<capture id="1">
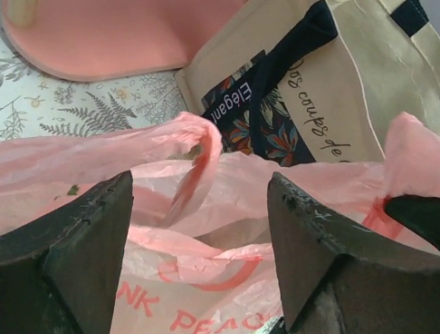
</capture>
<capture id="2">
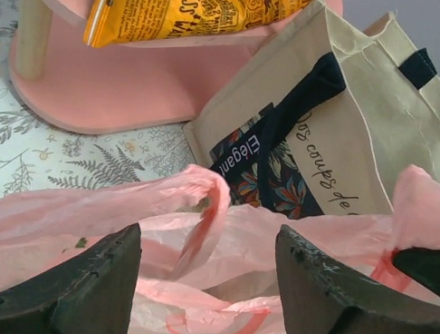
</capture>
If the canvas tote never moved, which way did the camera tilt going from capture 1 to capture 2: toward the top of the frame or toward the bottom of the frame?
Toward the top of the frame.
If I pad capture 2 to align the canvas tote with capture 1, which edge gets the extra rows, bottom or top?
Bottom.
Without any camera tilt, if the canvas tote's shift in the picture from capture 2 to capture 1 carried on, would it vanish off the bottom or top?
Top.
